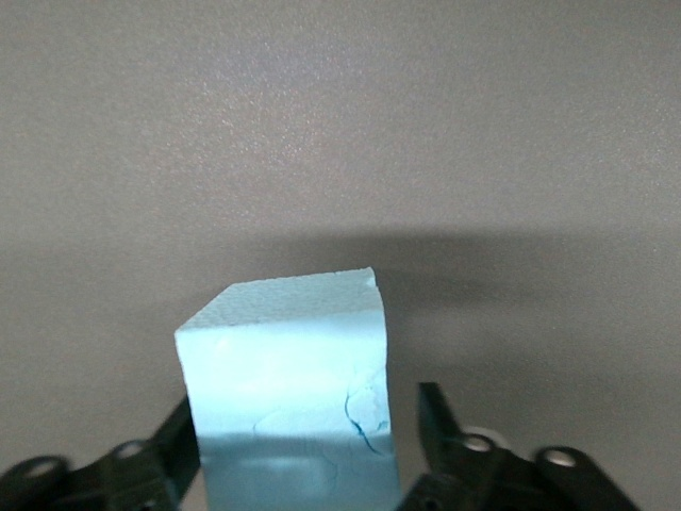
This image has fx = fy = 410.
Q1. i need the depth for the block
If it isn't there, say "null".
A1. 10.5cm

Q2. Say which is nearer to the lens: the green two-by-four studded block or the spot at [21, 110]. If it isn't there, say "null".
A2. null

Q3. I want to know how far the spot at [620, 265] is from the camera.
A3. 16.2cm

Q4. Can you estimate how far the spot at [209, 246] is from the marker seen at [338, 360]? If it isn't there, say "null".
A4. null

Q5. Would you say the spot at [558, 110] sits under 8cm away from the camera? Yes or no?
A5. no

